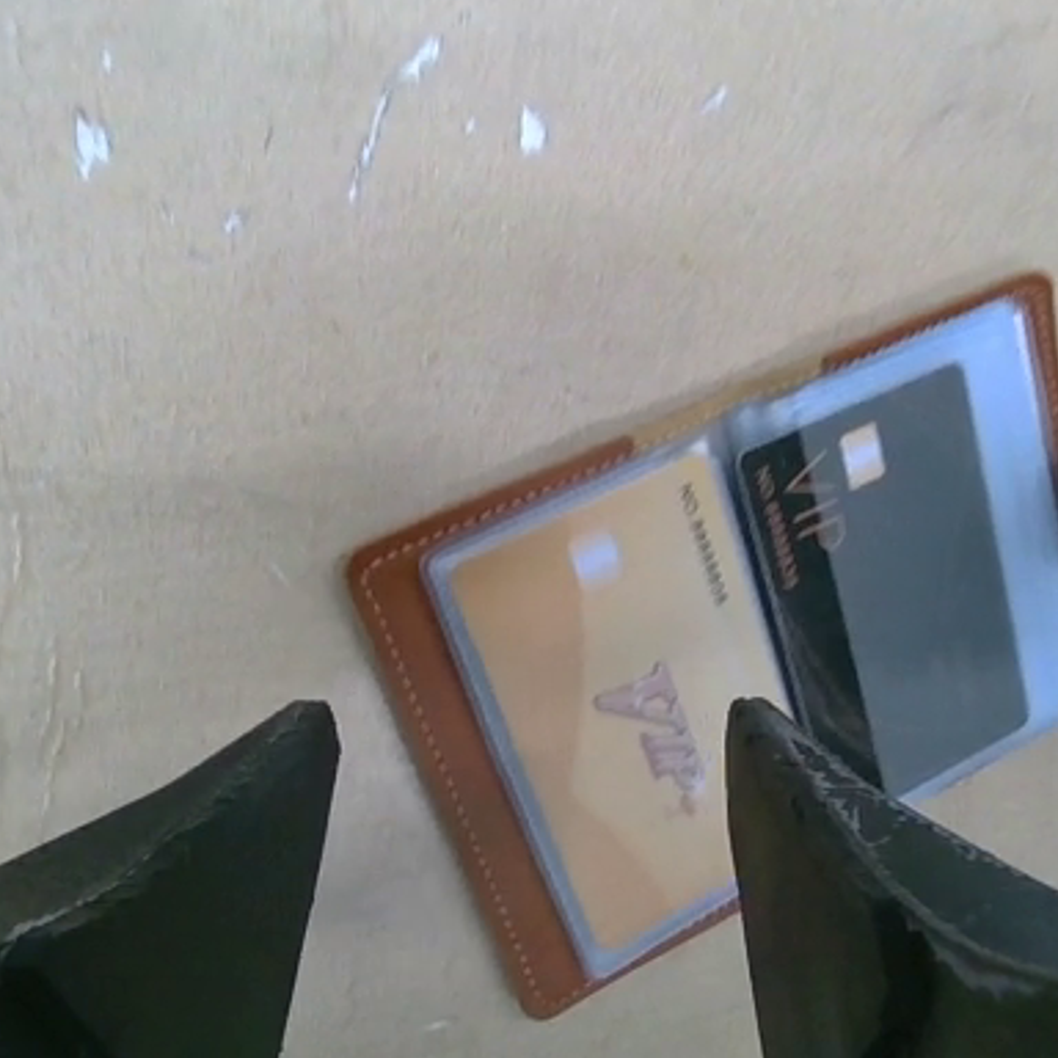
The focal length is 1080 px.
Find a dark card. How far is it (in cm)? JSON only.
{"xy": [869, 500], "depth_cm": 21.2}
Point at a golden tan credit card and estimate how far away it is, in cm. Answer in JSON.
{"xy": [602, 615], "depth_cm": 20.6}
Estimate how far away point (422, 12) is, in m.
0.176
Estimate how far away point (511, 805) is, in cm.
20.7
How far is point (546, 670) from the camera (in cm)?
20.4
